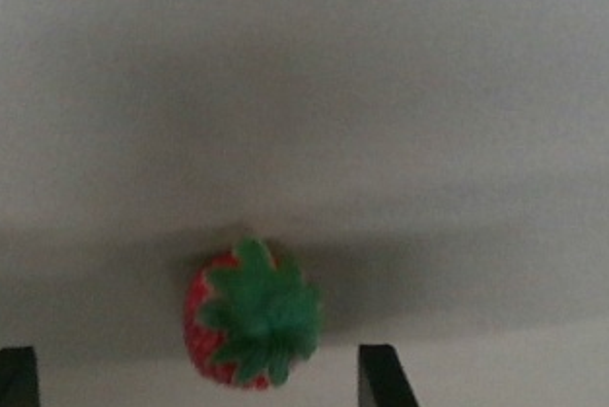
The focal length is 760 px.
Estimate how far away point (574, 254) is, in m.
0.181
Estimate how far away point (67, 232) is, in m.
0.181
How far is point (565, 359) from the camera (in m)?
0.193
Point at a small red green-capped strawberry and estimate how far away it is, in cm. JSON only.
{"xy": [253, 308], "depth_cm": 16.9}
